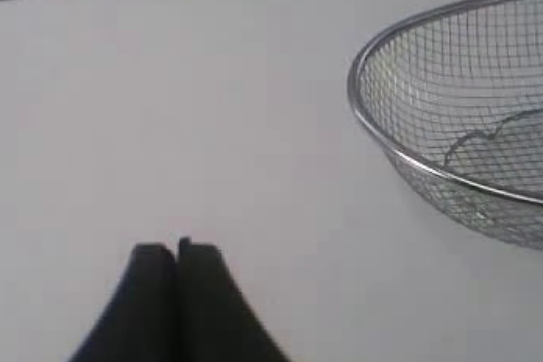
Prompt: Please say whether the basket at (515, 105) lies to the right of the robot's hand.
Response: yes

Prompt: If we only count the gripper's forward direction, how far is the basket at (515, 105) from the fingertips (centimetres)? Spell it out.
Response: thirty-five centimetres

